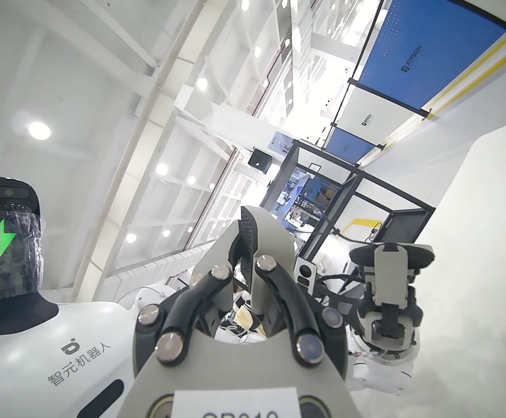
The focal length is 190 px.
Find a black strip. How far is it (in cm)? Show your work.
Position in the image: (424, 113)
Edges: (348, 79), (428, 115)
Size in pixels = sqrt((428 - 348)^2 + (115 - 79)^2) = 88 px
Physical size ≈ 98.7 cm
Distance = focal length * physical size / size in pixels = 190 * 98.7 / 88 = 213.1 cm
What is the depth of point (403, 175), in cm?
198.6
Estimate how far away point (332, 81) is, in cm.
401.4
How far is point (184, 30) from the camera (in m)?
1.977
